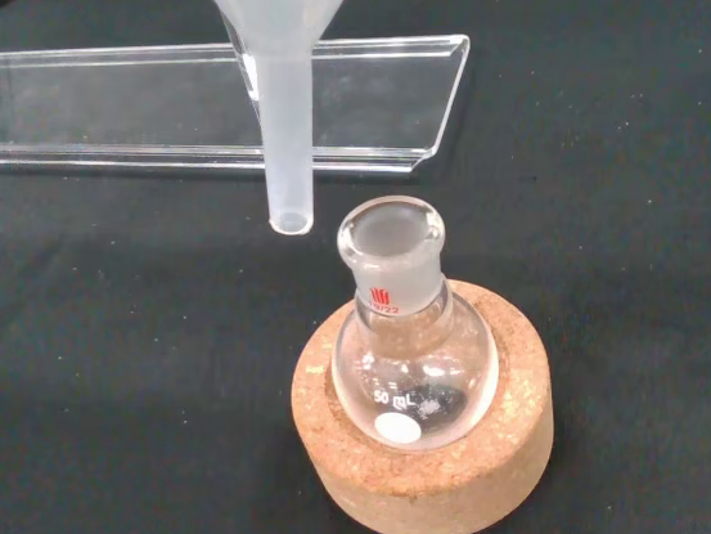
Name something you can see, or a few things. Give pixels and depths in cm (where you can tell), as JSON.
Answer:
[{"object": "funnel", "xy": [277, 34]}, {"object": "flask", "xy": [412, 344], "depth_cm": 20.9}]

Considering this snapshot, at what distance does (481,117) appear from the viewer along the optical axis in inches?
14.41

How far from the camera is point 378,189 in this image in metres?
0.346

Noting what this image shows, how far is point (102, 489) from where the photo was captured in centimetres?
26.7

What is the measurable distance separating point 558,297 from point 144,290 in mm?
168

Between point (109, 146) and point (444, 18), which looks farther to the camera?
point (444, 18)

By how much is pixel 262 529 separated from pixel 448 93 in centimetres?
22.4

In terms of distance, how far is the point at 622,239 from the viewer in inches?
11.71

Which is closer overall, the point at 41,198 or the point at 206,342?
the point at 206,342

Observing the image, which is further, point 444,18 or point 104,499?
point 444,18

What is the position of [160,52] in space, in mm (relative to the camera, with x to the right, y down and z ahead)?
(-115, -127, 464)

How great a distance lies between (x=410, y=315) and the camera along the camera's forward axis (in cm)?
20.2

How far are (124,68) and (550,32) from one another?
0.792 feet

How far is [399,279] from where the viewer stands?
19.1 centimetres

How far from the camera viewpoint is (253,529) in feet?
0.806

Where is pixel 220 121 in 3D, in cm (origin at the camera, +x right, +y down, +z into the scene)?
(-6.9, -7.4, 40.0)

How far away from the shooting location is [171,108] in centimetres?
41.7

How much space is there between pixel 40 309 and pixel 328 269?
12.5 centimetres
